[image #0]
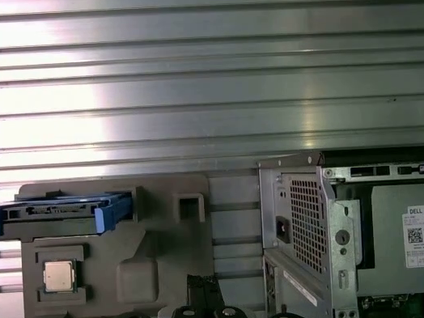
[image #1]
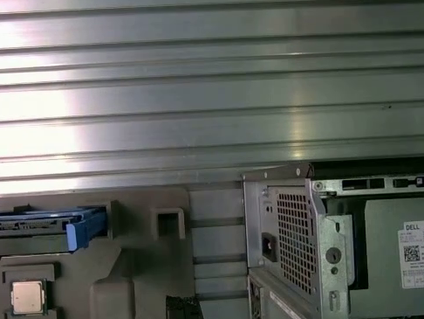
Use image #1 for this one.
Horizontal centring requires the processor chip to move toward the right.
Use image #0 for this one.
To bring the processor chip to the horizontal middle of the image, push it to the right.
